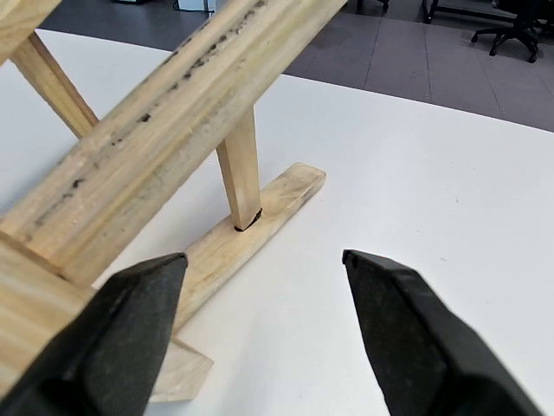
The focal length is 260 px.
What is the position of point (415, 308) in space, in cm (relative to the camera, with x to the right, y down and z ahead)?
(3.3, 1.9, 6.1)

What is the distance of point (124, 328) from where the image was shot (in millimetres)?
60

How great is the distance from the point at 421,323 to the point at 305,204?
0.721ft

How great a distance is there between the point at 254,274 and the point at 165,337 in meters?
0.145

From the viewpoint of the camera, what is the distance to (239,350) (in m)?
0.191

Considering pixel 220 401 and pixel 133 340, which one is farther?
pixel 220 401

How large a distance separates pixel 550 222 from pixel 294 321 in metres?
0.281

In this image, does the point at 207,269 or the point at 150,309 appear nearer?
the point at 150,309

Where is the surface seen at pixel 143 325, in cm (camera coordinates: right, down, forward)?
(-3.4, 2.6, 6.9)

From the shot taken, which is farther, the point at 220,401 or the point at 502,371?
the point at 220,401

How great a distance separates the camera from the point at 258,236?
0.231 metres

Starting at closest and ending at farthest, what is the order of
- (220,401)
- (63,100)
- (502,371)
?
(502,371), (220,401), (63,100)

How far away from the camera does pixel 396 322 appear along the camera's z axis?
0.219 ft

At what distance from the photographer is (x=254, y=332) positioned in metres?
0.198

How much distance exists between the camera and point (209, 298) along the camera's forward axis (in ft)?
0.709

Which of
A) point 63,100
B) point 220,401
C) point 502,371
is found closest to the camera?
point 502,371

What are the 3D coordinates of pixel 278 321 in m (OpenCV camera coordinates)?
(0.003, 0.073, 0.203)

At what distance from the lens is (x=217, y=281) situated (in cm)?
20.8

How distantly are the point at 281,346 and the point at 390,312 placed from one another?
0.465 ft

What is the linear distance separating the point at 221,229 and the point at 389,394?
0.190 meters

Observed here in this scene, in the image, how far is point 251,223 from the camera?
0.780 feet

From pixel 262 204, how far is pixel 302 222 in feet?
0.143

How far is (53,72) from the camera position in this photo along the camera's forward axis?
23.5 centimetres
